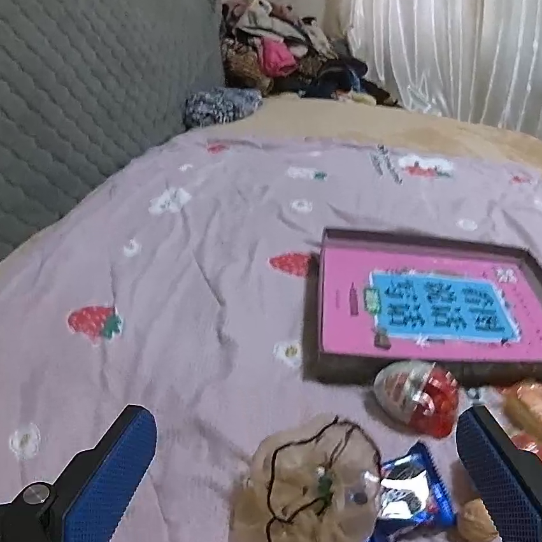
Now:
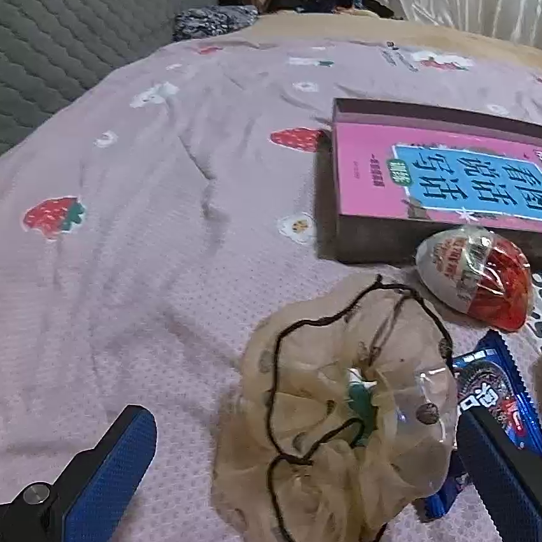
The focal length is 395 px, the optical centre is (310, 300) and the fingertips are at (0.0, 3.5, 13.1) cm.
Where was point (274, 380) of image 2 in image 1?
[272, 474]
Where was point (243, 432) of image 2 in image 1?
[251, 503]
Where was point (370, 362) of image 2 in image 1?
[330, 465]
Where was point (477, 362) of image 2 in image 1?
[404, 464]
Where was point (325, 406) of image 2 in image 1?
[301, 490]
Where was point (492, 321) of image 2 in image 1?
[425, 430]
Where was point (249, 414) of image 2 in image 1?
[256, 492]
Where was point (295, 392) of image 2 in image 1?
[283, 481]
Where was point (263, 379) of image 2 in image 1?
[265, 473]
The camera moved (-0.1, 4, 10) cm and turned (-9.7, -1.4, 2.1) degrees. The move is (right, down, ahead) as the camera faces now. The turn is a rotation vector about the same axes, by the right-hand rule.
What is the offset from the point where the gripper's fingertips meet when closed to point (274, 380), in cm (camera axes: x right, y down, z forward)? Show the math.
Same point in image 1: (272, 474)
Lens distortion: too large to triangulate
Estimated depth ≈ 14.0 cm
Right of the camera = (x - centre x) · depth / focal length = (274 - 310) · 14.0 / 395 = -1.3 cm
Down from the camera = (y - centre y) · depth / focal length = (380 - 300) · 14.0 / 395 = 2.8 cm
Offset = (right, down, depth) - fingertips = (-1.3, 2.8, 14.0) - (0.0, 3.5, 13.1) = (-1.3, -0.7, 0.9) cm
If I closed now, would that point be between the fingertips? maybe
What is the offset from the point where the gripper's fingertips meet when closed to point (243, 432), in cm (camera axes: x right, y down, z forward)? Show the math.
Same point in image 1: (251, 503)
Lens distortion: too large to triangulate
Estimated depth ≈ 15.1 cm
Right of the camera ≈ -2.7 cm
Down from the camera ≈ 5.3 cm
Offset = (right, down, depth) - fingertips = (-2.7, 5.3, 15.1) - (0.0, 3.5, 13.1) = (-2.7, 1.8, 2.0) cm
If I closed now, would that point be between the fingertips? no
